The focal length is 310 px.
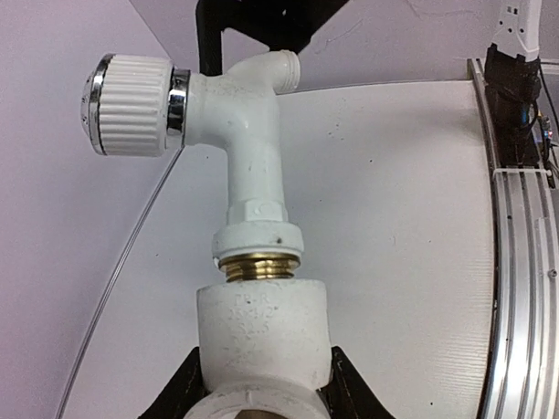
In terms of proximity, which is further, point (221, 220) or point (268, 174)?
point (221, 220)

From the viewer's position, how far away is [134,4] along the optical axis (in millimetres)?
625

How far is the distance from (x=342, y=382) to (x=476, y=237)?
1.314 ft

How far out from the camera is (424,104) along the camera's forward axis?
1.800 ft

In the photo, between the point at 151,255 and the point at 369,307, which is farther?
the point at 151,255

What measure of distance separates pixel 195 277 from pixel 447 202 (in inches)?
17.31

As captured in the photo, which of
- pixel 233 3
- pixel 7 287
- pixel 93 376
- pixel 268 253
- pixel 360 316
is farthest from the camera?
pixel 93 376

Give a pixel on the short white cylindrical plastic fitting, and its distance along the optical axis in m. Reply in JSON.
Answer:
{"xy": [259, 334], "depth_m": 0.069}

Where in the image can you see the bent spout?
(282, 69)

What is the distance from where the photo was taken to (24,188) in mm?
474

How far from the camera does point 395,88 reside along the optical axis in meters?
0.604

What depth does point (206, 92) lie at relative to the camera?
97mm

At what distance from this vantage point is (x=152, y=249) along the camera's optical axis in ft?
2.061

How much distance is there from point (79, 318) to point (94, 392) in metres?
0.182

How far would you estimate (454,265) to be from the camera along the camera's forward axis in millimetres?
375

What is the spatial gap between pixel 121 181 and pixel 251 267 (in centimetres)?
70.7

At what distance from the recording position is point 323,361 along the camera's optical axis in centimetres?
7.4

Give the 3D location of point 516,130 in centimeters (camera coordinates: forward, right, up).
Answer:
(40.3, 39.6, 12.8)

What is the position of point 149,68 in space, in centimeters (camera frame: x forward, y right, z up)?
(9.1, -4.4, 4.8)

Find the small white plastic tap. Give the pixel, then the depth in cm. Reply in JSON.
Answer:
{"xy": [250, 141], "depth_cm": 9.8}
